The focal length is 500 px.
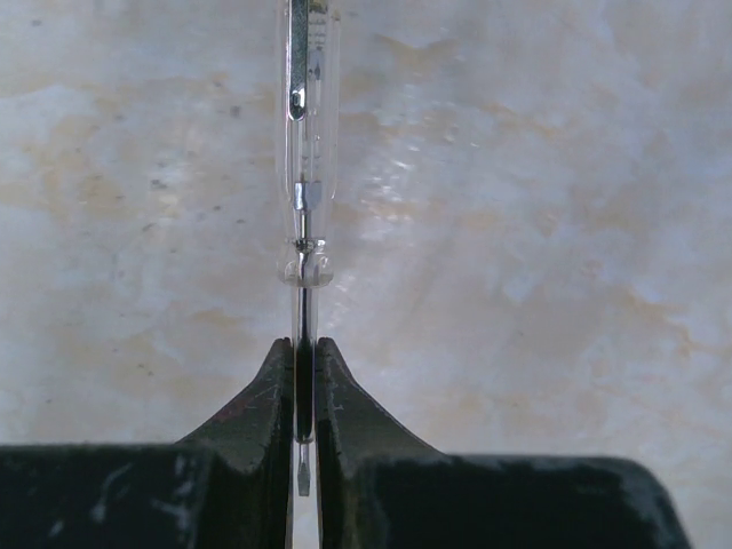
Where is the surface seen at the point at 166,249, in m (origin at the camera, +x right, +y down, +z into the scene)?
(-0.081, -0.010, 0.194)

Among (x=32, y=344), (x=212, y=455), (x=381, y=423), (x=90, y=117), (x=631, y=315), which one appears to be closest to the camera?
(x=212, y=455)

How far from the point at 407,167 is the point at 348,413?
12.6cm

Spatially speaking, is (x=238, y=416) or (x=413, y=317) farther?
(x=413, y=317)

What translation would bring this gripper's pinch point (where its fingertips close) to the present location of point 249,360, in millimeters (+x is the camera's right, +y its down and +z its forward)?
(-34, 17, 67)

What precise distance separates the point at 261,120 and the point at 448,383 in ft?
0.459

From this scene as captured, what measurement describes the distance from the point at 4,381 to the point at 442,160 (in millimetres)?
213

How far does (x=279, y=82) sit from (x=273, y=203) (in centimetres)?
4.4

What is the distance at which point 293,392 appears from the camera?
0.101 m

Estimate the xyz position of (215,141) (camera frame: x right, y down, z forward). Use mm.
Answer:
(-57, -50, 182)

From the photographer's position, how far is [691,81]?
0.634 ft

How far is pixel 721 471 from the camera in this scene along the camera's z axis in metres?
0.264

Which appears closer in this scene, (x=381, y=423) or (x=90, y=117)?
(x=381, y=423)

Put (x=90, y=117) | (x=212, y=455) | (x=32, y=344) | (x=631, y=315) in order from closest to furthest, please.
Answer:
1. (x=212, y=455)
2. (x=90, y=117)
3. (x=32, y=344)
4. (x=631, y=315)

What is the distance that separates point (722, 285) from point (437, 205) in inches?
5.19

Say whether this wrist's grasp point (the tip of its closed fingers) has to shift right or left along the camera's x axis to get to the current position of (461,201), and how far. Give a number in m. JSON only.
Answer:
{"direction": "right", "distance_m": 0.055}

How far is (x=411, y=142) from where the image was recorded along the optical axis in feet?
0.623

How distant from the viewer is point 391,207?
0.198 m

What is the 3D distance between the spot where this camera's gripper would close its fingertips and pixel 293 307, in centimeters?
5.3

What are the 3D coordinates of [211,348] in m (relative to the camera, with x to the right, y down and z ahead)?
(-0.068, 0.032, 0.211)

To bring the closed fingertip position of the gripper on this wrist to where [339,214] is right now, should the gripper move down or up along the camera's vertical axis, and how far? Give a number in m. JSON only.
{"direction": "up", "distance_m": 0.045}

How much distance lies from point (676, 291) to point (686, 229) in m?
0.028

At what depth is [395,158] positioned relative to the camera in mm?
191

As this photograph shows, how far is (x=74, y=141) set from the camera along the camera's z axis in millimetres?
176

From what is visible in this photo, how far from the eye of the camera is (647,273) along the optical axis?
220mm

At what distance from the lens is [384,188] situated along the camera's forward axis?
0.639 feet

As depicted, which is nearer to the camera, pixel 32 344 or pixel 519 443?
pixel 32 344
